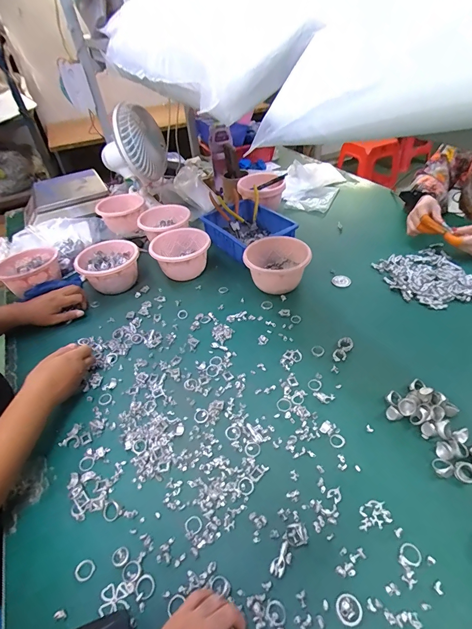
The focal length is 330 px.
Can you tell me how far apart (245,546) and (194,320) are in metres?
0.43

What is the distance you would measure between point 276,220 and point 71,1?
0.94m

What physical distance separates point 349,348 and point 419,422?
0.568 feet

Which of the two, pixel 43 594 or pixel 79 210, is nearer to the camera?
pixel 43 594

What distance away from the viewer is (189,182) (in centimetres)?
112.1

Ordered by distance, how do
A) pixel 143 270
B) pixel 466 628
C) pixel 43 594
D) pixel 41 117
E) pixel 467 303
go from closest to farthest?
pixel 466 628, pixel 43 594, pixel 467 303, pixel 143 270, pixel 41 117

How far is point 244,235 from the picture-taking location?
966 millimetres

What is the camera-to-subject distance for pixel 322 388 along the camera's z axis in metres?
0.57

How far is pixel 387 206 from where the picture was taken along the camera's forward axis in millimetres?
1061

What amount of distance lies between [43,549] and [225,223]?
81.3cm

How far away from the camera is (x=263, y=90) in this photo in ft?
0.92

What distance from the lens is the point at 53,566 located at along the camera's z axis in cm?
42.2

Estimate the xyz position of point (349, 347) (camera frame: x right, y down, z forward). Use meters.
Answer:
(0.214, 0.063, 0.633)

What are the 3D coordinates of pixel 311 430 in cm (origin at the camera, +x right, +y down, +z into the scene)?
(11.8, 18.0, 52.0)

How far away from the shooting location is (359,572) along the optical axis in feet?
1.26

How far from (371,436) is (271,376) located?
185 millimetres

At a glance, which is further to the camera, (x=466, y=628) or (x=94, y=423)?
(x=94, y=423)

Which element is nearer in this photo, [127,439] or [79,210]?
[127,439]

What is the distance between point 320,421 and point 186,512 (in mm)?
236

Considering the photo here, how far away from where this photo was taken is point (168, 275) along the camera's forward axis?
2.695ft

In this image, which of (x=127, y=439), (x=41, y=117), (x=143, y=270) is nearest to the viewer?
(x=127, y=439)

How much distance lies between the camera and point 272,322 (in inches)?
27.76

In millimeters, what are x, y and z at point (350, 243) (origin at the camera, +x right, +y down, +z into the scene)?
(311, -193, 911)
